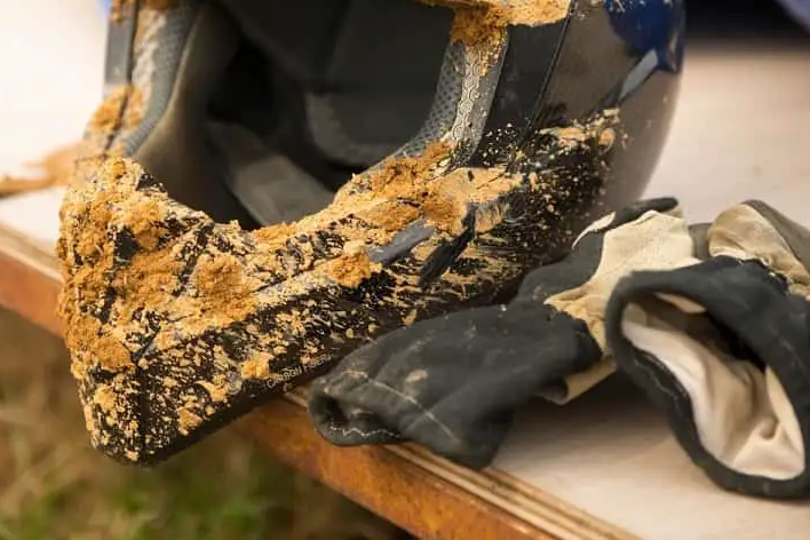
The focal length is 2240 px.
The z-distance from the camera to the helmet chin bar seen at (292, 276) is eight hundred forty-two millimetres.
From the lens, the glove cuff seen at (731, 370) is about eight hundred four millimetres away.
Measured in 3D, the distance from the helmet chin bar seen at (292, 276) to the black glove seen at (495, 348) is eighty-two millimetres.
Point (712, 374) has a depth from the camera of seven hundred ninety-six millimetres.
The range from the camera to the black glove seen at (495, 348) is eight hundred eighteen millimetres.
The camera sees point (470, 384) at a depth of eight hundred eight millimetres.
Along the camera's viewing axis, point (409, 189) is eight hundred fifty-eight millimetres out.
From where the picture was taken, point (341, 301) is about eight hundred forty-five millimetres away.
